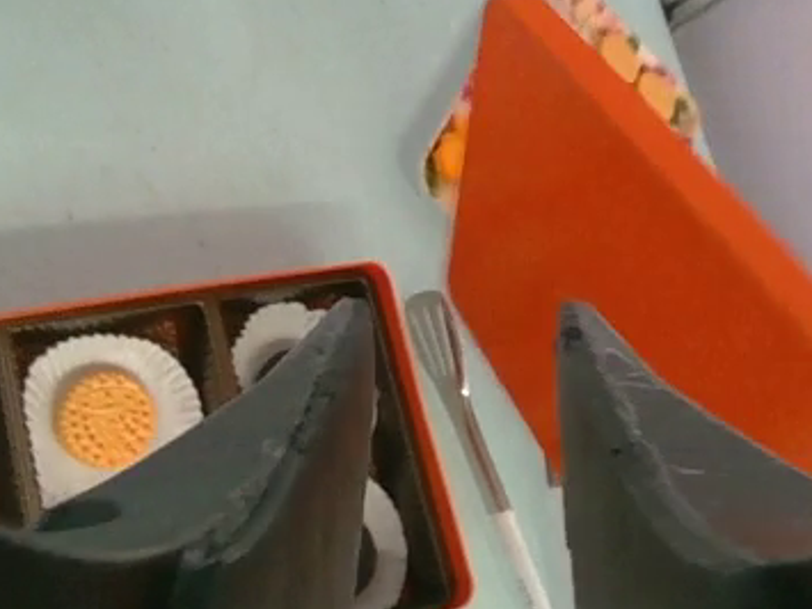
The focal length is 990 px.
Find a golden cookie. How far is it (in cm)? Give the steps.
Pixel: (101, 420)
Endpoints: (56, 420), (154, 420)
Size in the image = 154 − 56 = 98 px
True size ≈ 4.6 cm
Depth = focal length × true size ÷ size in the image = 990 × 4.6 ÷ 98 = 46.5 cm
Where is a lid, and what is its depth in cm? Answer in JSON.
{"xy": [600, 223], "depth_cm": 37.6}
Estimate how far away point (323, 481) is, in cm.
10.8
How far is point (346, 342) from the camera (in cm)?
12.7
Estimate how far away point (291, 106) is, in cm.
64.1
